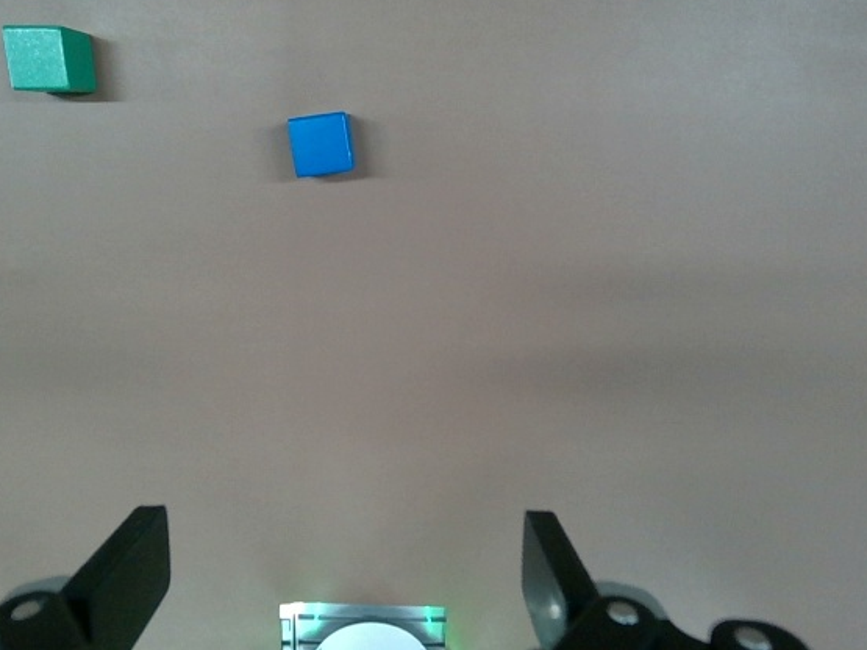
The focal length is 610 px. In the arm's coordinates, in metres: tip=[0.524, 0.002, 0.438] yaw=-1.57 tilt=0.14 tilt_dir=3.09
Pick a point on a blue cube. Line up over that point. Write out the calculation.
Blue cube: pixel (322, 144)
Where the gripper would land: (380, 249)
Offset right in the image ≈ -0.046 m
Offset up in the image ≈ 0.100 m
Image right, in the arm's axes = (cos(yaw), sin(yaw)) = (cos(-1.57), sin(-1.57)) = (0.001, -1.000)
Image up, in the arm's axes = (-sin(yaw), cos(yaw)) = (1.000, 0.001)
Move = offset right × image right + offset up × image up = -0.046 × (0.001, -1.000) + 0.100 × (1.000, 0.001) = (0.100, 0.046) m
New position = tip + move = (0.524, 0.002) + (0.100, 0.046) = (0.624, 0.048) m
Distance to move = √(0.100² + 0.046²) = 0.110 m
Lined up to begin with (within 0.02 m)? 0.110 ≥ 0.02, so no
